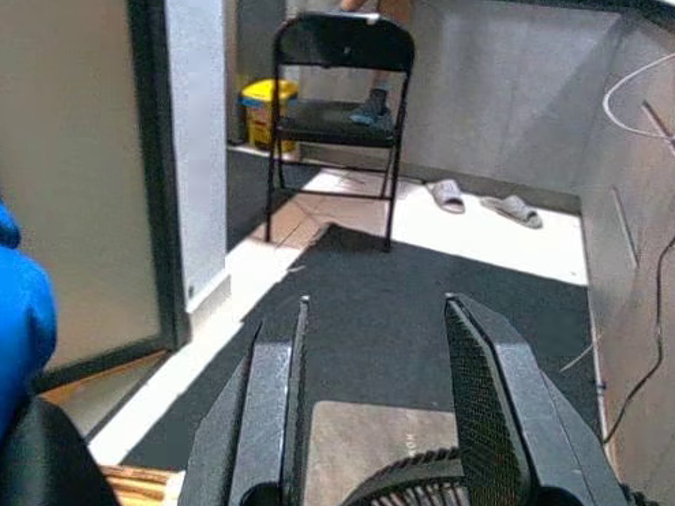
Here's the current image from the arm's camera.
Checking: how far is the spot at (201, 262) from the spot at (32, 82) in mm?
Approximately 520 millimetres.
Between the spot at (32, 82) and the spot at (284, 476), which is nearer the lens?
The spot at (284, 476) is nearer.
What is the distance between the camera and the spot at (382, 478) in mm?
It's 417 millimetres away.
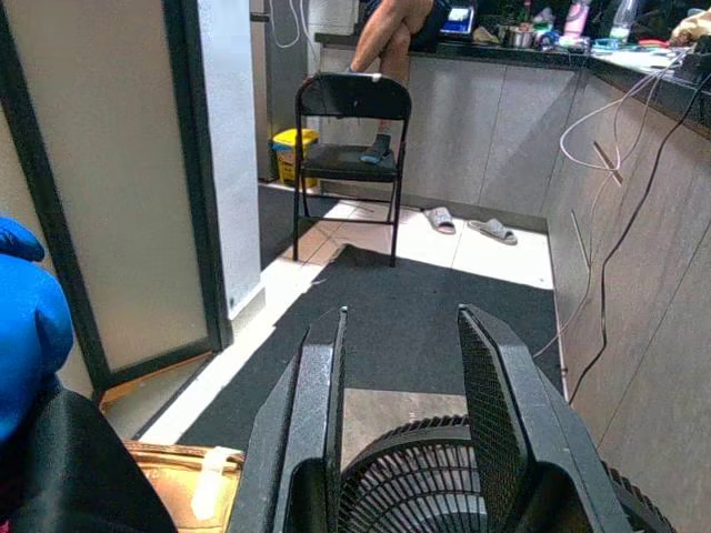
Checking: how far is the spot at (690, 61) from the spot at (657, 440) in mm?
Approximately 620 millimetres.
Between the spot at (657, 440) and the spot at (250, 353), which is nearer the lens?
The spot at (657, 440) is nearer.
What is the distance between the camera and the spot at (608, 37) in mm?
It's 1826 millimetres away.
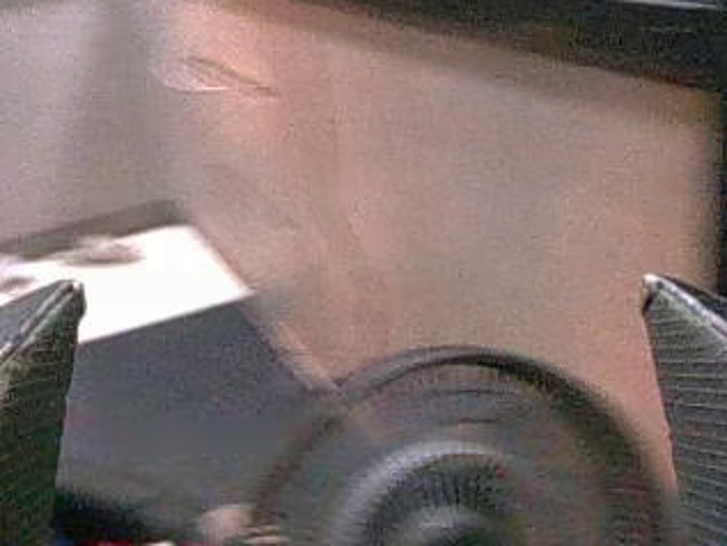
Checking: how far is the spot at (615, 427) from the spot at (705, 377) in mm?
Approximately 604 millimetres.
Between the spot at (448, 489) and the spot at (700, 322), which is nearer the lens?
The spot at (700, 322) is nearer.
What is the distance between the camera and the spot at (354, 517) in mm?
It's 673 millimetres away.
